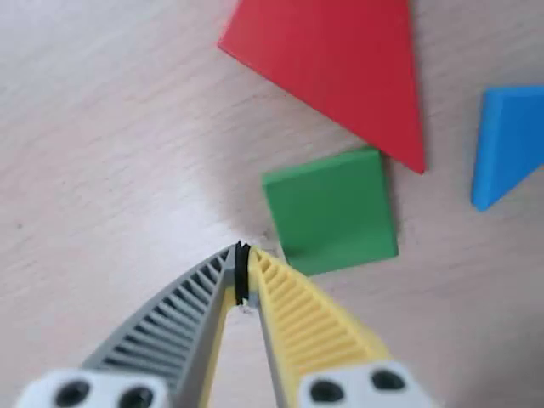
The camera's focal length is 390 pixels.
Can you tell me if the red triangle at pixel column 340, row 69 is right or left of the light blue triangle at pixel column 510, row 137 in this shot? left
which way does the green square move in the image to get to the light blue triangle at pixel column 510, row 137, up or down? up
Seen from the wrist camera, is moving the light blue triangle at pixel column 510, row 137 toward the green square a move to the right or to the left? left
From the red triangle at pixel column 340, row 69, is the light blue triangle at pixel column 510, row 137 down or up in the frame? down
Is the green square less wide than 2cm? nope
